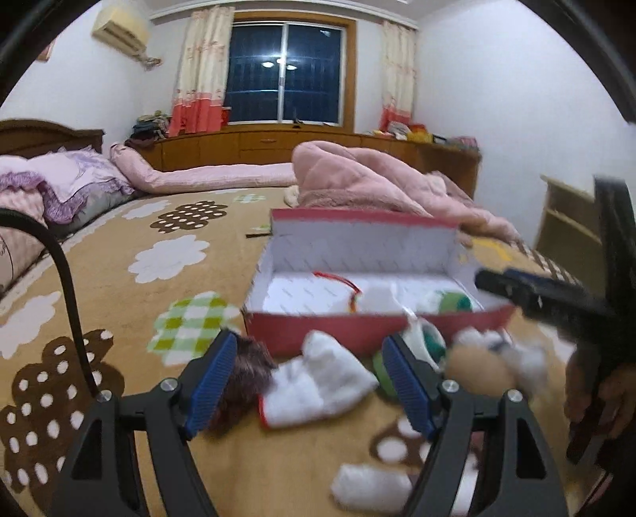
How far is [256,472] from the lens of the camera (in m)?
0.115

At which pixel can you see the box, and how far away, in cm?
(358, 330), 18.6 cm

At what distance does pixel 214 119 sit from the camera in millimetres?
1906

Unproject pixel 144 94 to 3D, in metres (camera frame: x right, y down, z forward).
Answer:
(-1.771, -1.941, 1.663)

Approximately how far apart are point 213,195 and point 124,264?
0.506 m

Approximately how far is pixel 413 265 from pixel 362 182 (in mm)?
180

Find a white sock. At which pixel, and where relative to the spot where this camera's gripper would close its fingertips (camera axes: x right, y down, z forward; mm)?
[318,384], offset (8, 40, 20)

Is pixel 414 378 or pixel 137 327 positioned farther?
pixel 137 327

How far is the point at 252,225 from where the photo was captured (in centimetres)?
51.8

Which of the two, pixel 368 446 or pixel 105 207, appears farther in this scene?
pixel 105 207

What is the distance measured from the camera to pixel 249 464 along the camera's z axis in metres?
0.119

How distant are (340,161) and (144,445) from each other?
501 mm

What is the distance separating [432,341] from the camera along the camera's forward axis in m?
0.155

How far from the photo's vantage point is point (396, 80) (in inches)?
77.54

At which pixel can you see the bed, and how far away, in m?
[119,302], 0.268 m

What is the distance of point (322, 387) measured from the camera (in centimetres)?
14.8

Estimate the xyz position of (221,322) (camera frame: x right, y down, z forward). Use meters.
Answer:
(-0.091, 0.054, 0.244)

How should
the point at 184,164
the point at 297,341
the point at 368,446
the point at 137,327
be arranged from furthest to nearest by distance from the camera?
the point at 184,164 > the point at 137,327 > the point at 297,341 > the point at 368,446

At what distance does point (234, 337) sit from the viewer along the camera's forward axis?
0.113 metres

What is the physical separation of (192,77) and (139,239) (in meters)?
2.301
